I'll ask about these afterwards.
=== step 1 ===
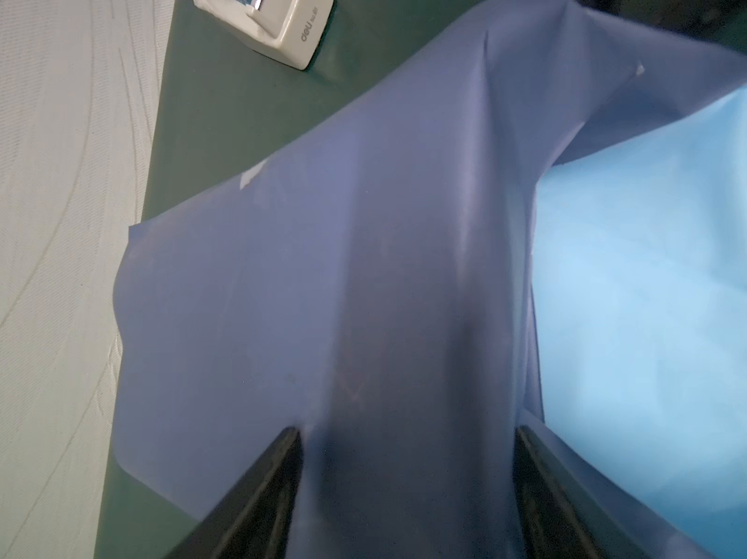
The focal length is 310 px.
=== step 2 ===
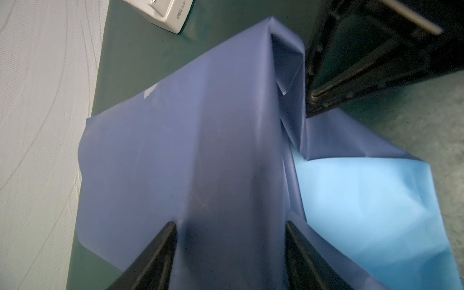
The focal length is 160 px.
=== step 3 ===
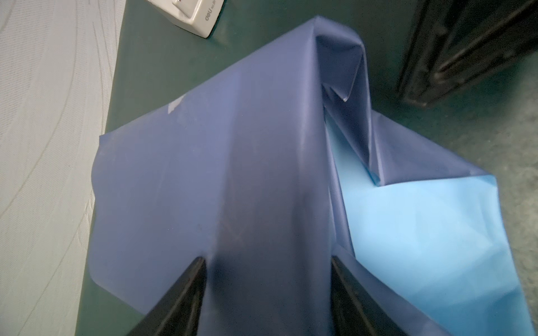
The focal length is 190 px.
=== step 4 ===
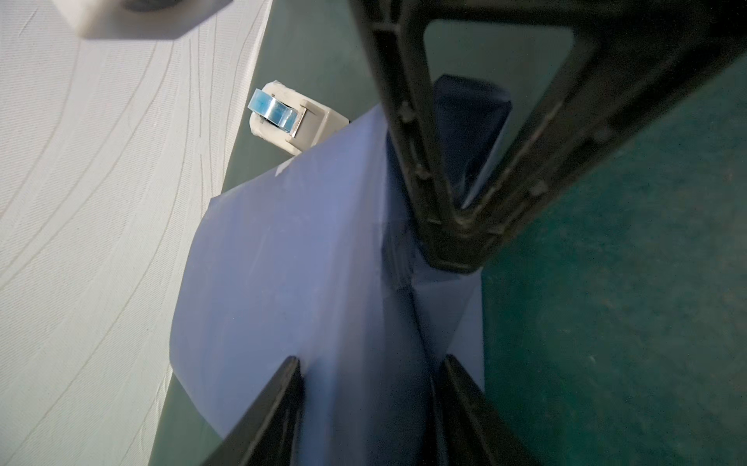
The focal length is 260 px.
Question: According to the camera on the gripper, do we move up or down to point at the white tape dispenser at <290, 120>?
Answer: For the jaws to point directly at the white tape dispenser at <290, 120>, the camera frame direction is up.

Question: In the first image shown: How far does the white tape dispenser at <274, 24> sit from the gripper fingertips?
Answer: Distance from the claw tips to the white tape dispenser at <274, 24> is estimated at 246 millimetres.

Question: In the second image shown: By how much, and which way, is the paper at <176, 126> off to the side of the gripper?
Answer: With respect to the gripper tips, the lateral displacement of the paper at <176, 126> is 33 millimetres to the left.

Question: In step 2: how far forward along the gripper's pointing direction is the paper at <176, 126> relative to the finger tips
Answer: The approach-axis offset between the TCP and the paper at <176, 126> is 34 millimetres.

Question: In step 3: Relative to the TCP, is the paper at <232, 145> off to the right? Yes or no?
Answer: No.

